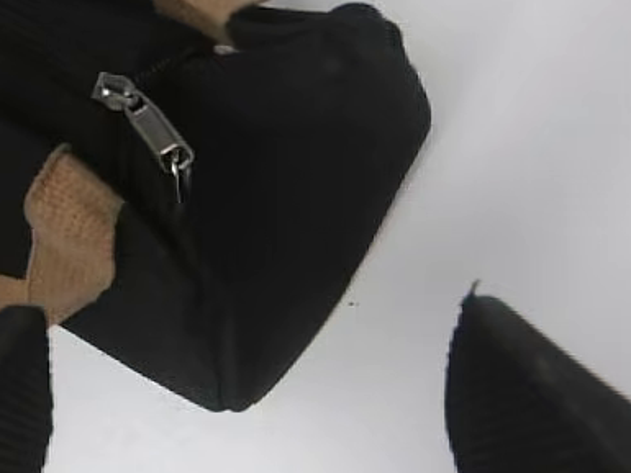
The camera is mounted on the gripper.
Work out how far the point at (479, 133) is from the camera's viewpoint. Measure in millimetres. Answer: 379
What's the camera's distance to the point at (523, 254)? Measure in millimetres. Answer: 374
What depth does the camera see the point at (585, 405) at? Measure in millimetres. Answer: 92
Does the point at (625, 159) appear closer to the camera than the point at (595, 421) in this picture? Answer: no
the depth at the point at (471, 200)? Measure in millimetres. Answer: 377
